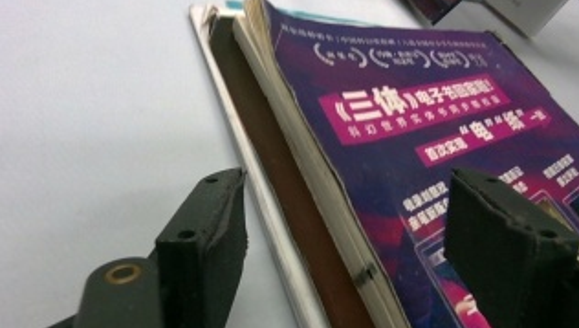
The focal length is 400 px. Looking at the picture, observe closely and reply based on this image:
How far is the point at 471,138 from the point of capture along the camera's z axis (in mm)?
176

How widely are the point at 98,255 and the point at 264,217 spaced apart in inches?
2.00

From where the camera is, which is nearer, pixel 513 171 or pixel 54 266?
pixel 54 266

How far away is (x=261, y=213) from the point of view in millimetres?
138

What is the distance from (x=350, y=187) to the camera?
12.9 centimetres

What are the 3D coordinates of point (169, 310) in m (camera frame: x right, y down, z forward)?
(-0.020, 0.025, 0.068)

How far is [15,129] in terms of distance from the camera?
0.426 ft

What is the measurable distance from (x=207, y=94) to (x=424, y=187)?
0.094 metres

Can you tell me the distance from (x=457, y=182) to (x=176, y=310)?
6.6 centimetres

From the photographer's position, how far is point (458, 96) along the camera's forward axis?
0.642 ft

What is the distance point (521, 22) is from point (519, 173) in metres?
0.218

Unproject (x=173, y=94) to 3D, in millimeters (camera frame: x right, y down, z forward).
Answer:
(-46, -27, 161)

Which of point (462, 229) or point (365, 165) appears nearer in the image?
point (462, 229)

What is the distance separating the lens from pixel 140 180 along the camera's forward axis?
0.132 m

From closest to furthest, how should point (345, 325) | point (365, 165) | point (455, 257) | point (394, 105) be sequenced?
point (455, 257) < point (345, 325) < point (365, 165) < point (394, 105)

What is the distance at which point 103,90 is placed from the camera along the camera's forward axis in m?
0.151

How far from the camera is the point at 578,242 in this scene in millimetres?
64

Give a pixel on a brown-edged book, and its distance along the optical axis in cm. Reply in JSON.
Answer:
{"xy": [294, 224], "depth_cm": 13.3}
